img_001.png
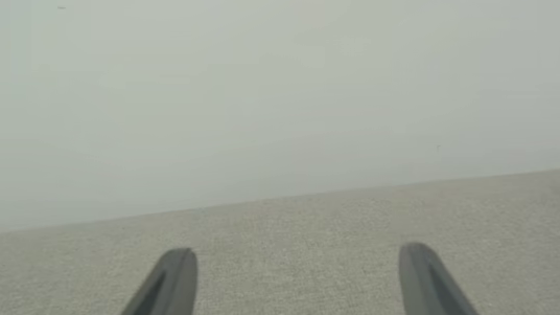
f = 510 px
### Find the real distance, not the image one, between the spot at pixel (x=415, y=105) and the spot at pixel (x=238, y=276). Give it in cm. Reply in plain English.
approx 38 centimetres

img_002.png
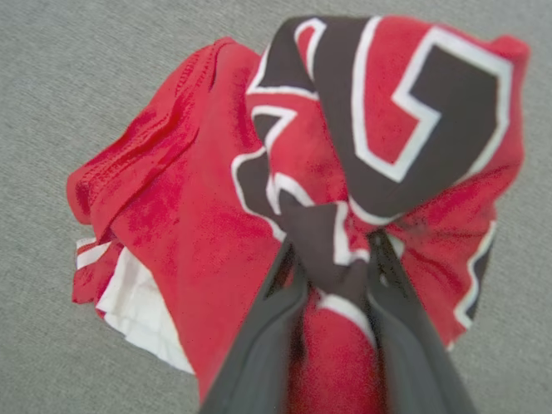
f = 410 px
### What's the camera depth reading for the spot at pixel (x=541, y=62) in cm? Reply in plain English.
27 centimetres.

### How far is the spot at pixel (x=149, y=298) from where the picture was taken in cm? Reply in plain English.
Roughly 19 centimetres.

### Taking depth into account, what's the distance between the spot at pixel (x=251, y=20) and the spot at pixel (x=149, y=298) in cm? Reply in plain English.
They're about 18 centimetres apart.

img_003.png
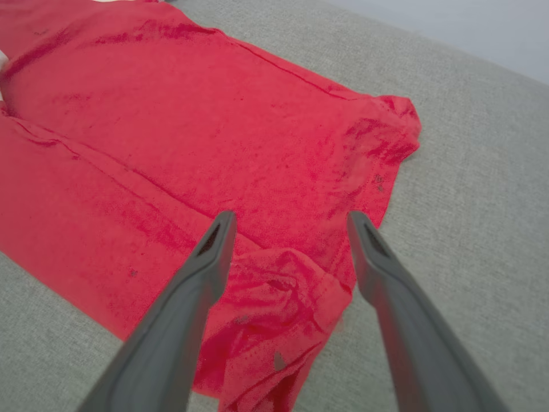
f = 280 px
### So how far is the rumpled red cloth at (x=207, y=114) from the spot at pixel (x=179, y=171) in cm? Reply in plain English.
Around 5 centimetres.

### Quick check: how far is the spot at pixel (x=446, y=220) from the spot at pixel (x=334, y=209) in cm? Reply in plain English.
roughly 8 centimetres

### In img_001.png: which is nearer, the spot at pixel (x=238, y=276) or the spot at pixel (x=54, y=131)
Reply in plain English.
Closer: the spot at pixel (x=238, y=276)

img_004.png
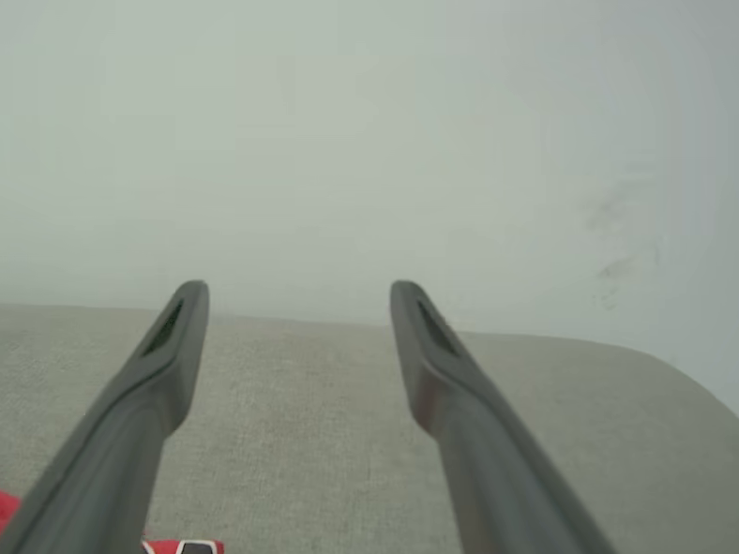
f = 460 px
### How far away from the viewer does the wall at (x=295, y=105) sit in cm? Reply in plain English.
Around 61 centimetres.

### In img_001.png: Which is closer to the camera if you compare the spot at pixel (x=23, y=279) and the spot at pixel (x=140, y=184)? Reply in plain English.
Looks like the spot at pixel (x=23, y=279).

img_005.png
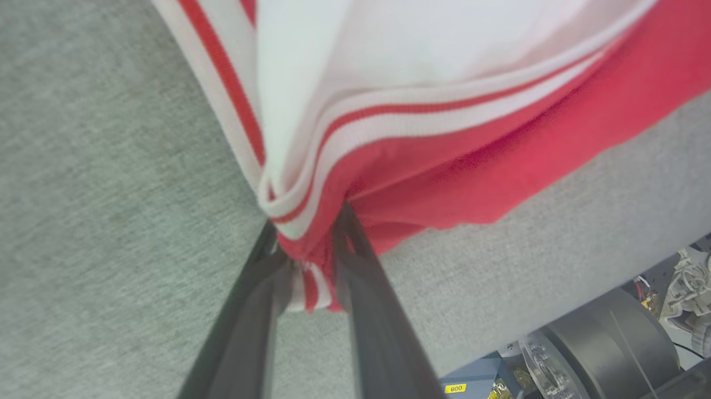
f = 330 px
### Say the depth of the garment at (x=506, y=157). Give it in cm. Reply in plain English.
Looks like 10 centimetres.

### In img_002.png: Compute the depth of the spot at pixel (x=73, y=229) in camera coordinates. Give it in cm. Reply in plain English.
24 centimetres from the camera.

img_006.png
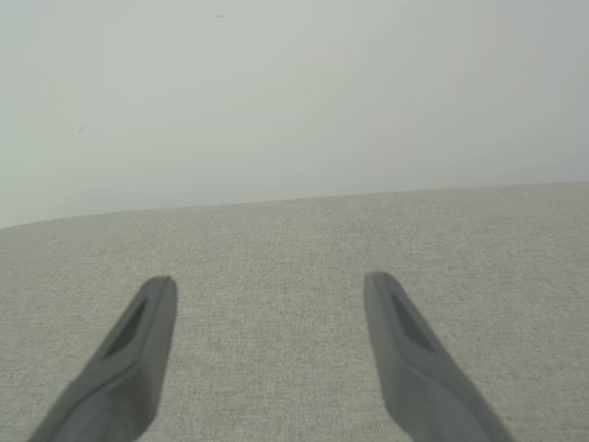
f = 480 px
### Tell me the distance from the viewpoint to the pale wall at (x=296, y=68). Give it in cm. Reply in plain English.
Estimated at 60 centimetres.

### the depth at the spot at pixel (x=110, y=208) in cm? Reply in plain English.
I'd say 70 centimetres.

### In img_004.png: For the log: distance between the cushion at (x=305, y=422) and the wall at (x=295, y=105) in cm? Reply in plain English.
About 44 centimetres apart.

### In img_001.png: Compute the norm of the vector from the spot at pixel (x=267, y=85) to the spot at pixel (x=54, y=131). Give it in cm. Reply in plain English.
Roughly 25 centimetres.

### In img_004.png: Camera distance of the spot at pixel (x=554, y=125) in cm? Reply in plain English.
That's 63 centimetres.

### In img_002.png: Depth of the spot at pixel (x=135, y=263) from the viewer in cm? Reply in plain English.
It's about 20 centimetres away.

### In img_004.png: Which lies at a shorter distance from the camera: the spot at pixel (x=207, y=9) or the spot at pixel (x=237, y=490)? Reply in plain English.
That would be the spot at pixel (x=237, y=490).

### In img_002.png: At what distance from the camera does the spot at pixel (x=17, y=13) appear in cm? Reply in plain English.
27 centimetres.

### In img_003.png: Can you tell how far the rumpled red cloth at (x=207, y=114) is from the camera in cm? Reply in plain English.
22 centimetres.

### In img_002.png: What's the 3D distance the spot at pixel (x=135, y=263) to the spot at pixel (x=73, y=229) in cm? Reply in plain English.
That's roughly 6 centimetres.

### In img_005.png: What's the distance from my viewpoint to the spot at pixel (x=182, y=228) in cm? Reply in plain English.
Looks like 9 centimetres.

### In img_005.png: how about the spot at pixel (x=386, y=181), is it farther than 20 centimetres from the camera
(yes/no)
no

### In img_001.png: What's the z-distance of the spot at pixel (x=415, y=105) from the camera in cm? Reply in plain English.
I'd say 63 centimetres.

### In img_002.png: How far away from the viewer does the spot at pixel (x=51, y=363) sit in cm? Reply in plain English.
Roughly 23 centimetres from the viewpoint.

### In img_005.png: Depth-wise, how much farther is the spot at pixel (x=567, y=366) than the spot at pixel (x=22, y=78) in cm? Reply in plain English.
33 centimetres.

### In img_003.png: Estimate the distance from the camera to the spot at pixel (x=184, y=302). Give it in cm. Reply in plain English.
Approximately 7 centimetres.

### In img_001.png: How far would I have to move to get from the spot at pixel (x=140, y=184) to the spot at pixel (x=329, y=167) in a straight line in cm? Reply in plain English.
~23 centimetres

